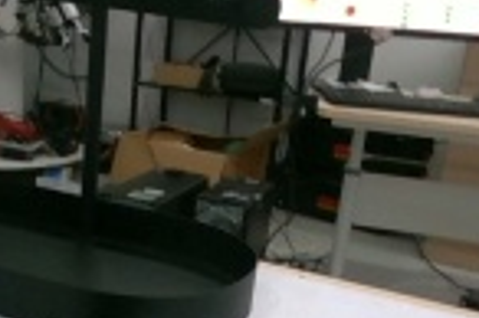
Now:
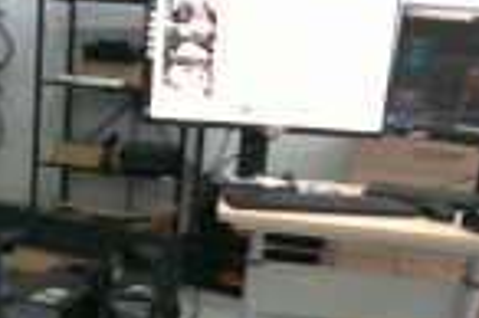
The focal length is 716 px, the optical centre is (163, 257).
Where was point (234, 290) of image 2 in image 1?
[329, 213]
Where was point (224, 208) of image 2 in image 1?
[324, 104]
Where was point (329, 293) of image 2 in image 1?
[431, 206]
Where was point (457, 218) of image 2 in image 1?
out of view
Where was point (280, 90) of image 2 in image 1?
out of view
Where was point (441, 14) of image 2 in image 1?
out of view
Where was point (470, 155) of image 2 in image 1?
out of view
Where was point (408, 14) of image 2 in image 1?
out of view
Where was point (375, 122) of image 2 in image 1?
out of view
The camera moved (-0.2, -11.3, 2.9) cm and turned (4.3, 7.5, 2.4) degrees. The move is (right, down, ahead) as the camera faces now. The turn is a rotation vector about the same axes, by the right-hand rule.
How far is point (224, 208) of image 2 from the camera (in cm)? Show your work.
Same point in image 1: (324, 104)
Lens distortion: small
With the camera's turn undone = (324, 104) rotated by (-4.3, -7.5, -2.4) degrees = (221, 157)
Disparity in y = 157 - 208 = -51 px
Pixels from centre = 157 - 257 = -100 px
Depth = (focal length * move down - pixels from centre * move ahead) / disparity = (716 * (-11.3) - (-100) * 2.9) / (-51) = (-8090.8 - (-290)) / (-51) = -7800.8 / (-51) = 153.0 cm
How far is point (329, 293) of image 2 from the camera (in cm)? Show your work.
Same point in image 1: (431, 206)
Lens distortion: small
With the camera's turn undone = (431, 206) rotated by (-4.3, -7.5, -2.4) degrees = (327, 252)
Disparity in y = 252 - 293 = -41 px
Pixels from centre = 252 - 257 = -5 px
Depth = (focal length * move down - pixels from centre * move ahead) / disparity = (716 * (-11.3) - (-5) * 2.9) / (-41) = (-8090.8 - (-14.5)) / (-41) = -8076.3 / (-41) = 197.0 cm
